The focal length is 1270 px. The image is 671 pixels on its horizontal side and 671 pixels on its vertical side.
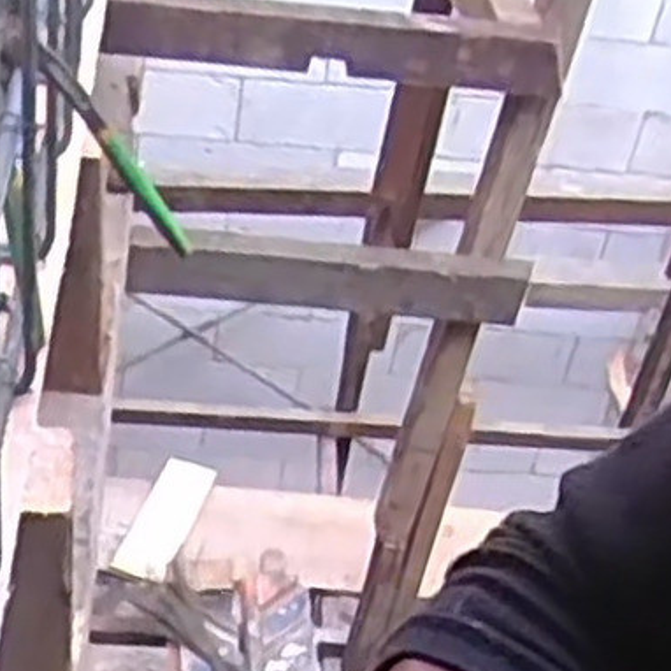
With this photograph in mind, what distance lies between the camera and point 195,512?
2.192 m

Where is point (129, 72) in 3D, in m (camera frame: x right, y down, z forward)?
(-0.274, -0.347, 1.679)

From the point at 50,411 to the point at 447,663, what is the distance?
858mm

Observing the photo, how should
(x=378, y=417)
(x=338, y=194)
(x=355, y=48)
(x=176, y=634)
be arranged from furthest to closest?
(x=338, y=194) > (x=378, y=417) > (x=176, y=634) > (x=355, y=48)

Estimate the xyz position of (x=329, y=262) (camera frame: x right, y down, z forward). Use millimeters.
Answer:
(-8, -87, 1536)

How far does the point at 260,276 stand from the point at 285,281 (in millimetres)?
30

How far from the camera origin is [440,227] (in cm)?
296.2

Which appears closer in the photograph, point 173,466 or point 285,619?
point 285,619

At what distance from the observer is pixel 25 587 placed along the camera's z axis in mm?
698

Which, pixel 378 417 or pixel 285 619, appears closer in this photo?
pixel 285 619

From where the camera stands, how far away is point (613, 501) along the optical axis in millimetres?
319

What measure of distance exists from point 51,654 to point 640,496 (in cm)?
50.9

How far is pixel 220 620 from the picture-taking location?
1962 millimetres

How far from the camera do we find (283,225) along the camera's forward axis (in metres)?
2.929

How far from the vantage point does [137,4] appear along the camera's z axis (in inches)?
52.03

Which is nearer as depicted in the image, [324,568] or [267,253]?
[267,253]

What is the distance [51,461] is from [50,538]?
0.047 m

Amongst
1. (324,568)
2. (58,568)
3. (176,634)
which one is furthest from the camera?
(324,568)

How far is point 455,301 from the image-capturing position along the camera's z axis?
1.532m

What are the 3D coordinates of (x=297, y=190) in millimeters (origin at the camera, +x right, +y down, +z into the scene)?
(-90, -336, 2970)

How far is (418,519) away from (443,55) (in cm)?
70.0

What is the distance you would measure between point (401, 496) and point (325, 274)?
43.1cm

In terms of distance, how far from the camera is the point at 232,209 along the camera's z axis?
9.524 feet
